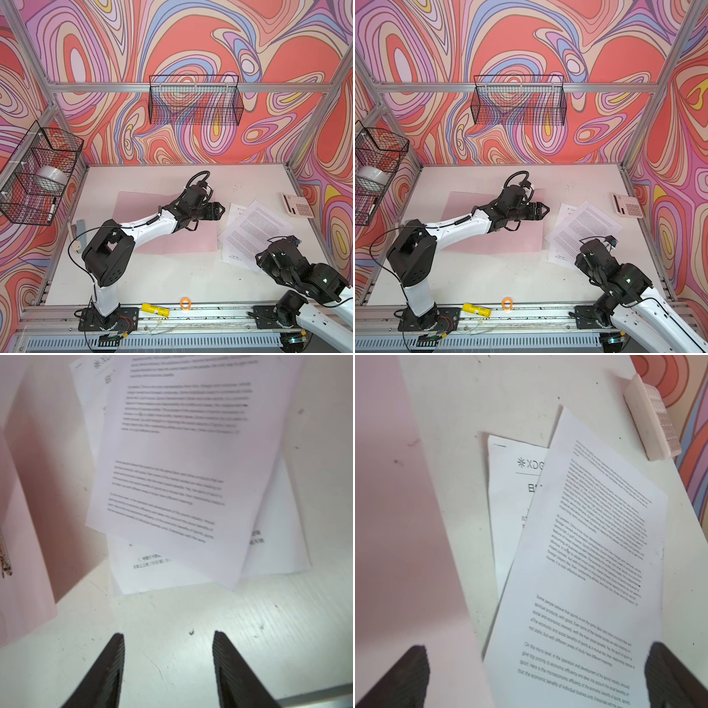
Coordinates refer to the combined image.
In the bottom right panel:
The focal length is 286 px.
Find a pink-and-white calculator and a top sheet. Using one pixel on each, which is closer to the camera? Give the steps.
Pink-and-white calculator: pixel (651, 422), depth ≈ 39.2 cm
Top sheet: pixel (590, 559), depth ≈ 31.6 cm
Comparison: 31.6 < 39.2
Answer: top sheet
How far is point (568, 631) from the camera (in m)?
0.274
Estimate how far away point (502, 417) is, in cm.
29.5
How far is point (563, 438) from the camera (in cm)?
33.9
